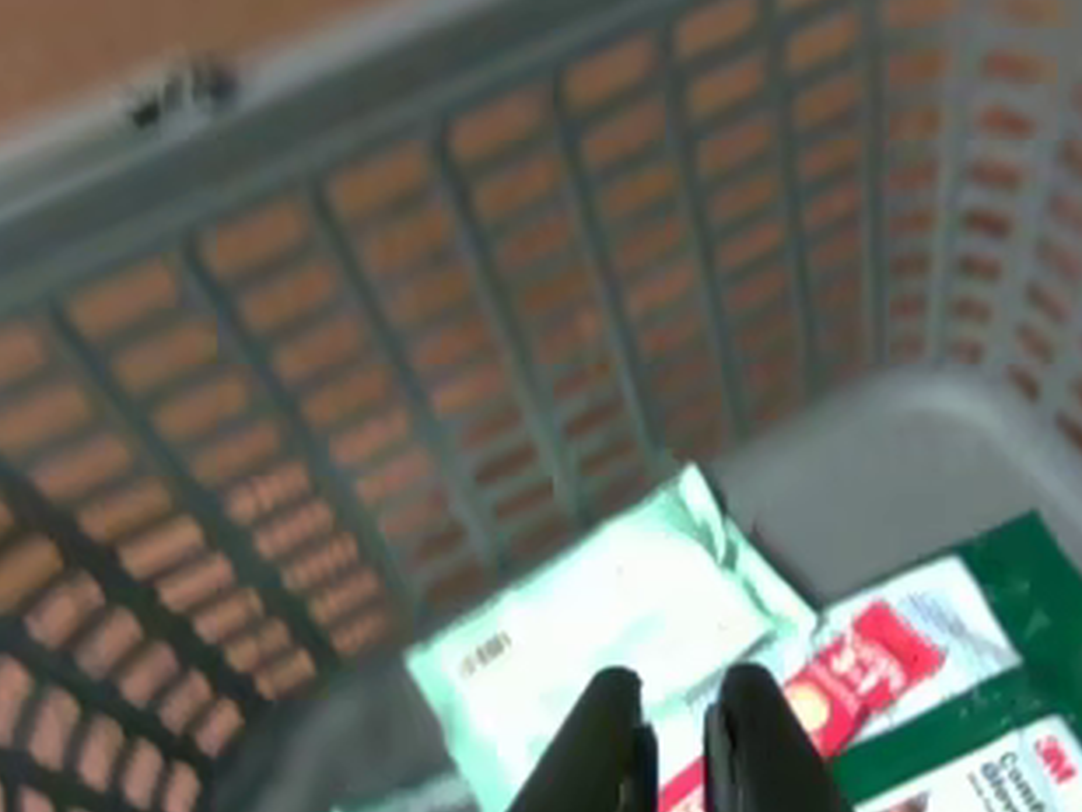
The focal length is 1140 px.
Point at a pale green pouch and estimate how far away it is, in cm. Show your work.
Pixel: (660, 596)
Edge pixels: (445, 734), (753, 546)
Apparent span = sqrt((753 - 445)^2 + (734 - 546)^2) = 361 px
True span: about 13.2 cm
Distance = focal length * true span / apparent span = 1140 * 13.2 / 361 = 41.7 cm
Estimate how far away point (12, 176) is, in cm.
27.1
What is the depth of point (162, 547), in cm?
35.4
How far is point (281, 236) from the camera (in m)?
0.309
